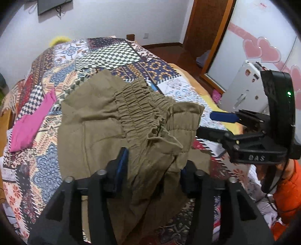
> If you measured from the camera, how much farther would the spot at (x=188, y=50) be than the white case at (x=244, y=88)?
1.195 meters
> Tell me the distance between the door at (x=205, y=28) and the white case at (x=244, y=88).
1.455 meters
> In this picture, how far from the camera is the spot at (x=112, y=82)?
0.267 meters
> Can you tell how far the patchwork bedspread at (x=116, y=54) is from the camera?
0.424 meters
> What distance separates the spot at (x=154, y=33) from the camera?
1.496 meters
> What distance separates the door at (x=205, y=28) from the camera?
1.295 meters
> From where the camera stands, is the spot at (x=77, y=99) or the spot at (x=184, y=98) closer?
The spot at (x=77, y=99)
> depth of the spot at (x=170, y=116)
0.144 meters
